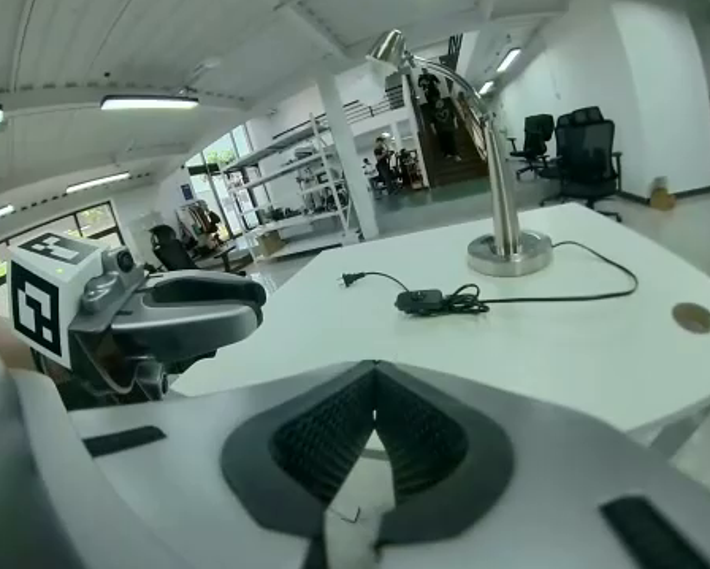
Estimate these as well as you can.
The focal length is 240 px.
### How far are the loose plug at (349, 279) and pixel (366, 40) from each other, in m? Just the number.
3.911

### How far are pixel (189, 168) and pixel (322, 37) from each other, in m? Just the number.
5.005

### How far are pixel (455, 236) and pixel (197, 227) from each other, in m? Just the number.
6.651

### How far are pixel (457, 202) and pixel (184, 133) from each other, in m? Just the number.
5.322

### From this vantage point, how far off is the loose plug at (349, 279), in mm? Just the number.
494

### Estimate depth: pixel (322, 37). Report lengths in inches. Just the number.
76.0

